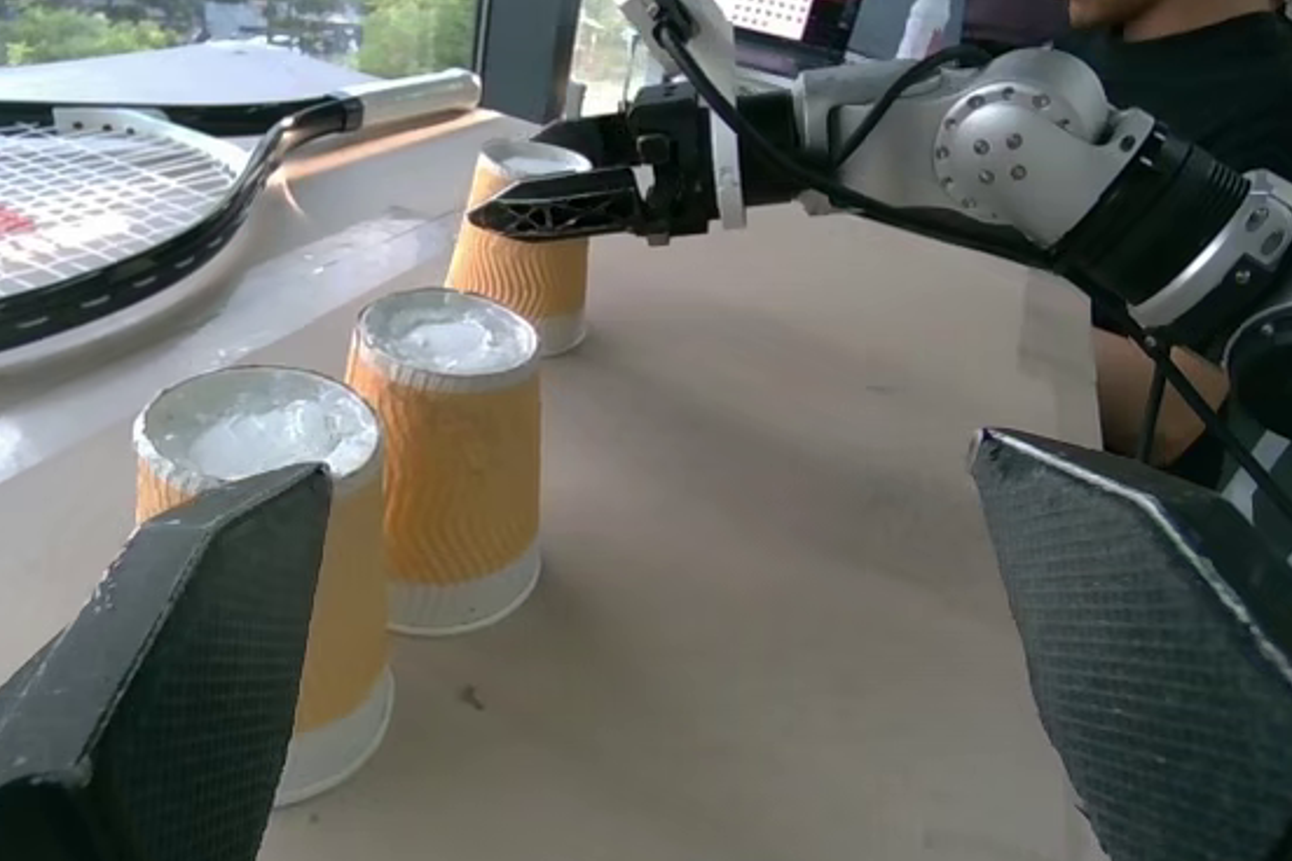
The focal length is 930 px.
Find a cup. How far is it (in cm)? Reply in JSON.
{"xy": [443, 361], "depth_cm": 24.7}
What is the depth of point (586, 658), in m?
0.27
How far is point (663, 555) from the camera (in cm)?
32.2
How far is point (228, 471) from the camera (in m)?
0.19
